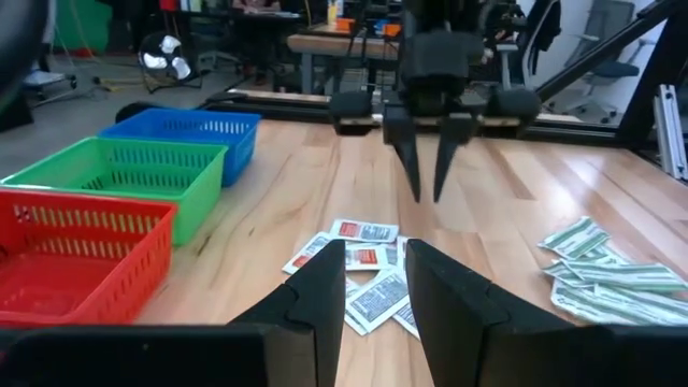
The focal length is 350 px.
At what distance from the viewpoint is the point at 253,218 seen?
350 mm

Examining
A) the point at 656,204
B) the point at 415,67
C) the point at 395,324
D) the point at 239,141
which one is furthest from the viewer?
the point at 656,204

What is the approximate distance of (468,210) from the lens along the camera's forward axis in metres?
0.387

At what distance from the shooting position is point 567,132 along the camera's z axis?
0.592m

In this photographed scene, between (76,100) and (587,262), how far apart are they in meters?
4.346

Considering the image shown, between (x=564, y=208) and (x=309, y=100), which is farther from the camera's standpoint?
(x=309, y=100)

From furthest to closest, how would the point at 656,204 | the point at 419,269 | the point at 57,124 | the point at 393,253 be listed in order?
the point at 57,124 → the point at 656,204 → the point at 393,253 → the point at 419,269

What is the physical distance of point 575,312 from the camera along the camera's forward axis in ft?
0.836

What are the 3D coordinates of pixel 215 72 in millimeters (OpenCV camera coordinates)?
(-1596, -1513, 4232)

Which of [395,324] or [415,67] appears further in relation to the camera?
[415,67]

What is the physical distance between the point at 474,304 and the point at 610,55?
0.647 metres

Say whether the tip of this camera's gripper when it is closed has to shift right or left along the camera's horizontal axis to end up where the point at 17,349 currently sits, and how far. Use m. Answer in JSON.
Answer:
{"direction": "left", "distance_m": 0.044}

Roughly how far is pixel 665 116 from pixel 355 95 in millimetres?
508

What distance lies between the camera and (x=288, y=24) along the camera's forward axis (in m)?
3.495

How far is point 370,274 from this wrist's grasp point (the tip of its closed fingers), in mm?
182

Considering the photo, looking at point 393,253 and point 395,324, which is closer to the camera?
point 395,324

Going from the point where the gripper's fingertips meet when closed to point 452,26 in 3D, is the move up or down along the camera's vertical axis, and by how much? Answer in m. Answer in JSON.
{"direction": "up", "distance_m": 0.173}

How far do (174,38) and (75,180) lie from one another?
387.4 centimetres

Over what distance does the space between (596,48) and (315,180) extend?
1.597 ft

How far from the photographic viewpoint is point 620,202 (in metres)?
0.421

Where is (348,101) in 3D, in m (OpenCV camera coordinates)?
(0.002, -0.088, 0.322)

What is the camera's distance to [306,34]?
177.0cm

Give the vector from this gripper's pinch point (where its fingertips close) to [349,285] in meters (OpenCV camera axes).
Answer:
(-0.007, 0.050, 0.163)

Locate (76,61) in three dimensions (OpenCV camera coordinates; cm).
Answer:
(-345.7, -172.8, 441.9)

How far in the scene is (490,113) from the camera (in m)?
0.319

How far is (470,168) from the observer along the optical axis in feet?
1.582

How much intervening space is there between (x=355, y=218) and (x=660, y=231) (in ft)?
1.071
